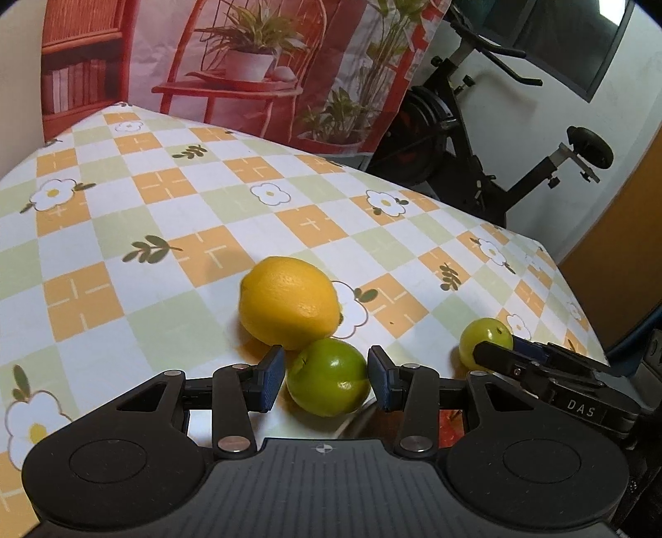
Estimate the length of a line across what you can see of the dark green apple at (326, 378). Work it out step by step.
Actual span: about 4.4 cm
Edges: (317, 339), (336, 417)
Span in the image = sqrt((336 - 317)^2 + (417 - 339)^2) = 80 px
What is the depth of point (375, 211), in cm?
37.4
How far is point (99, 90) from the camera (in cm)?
44.3
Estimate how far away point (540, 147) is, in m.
1.046
